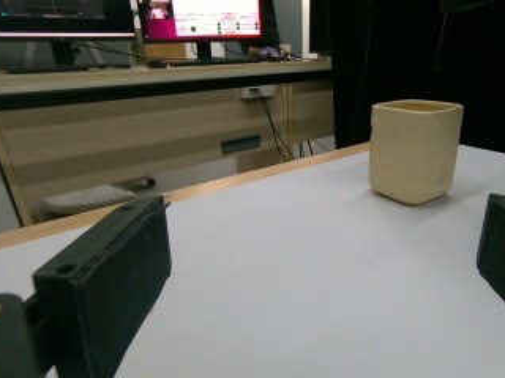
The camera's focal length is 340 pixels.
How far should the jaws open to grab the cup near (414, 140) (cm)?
roughly 9.8 centimetres

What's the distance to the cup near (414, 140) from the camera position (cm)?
roughly 36.7 centimetres

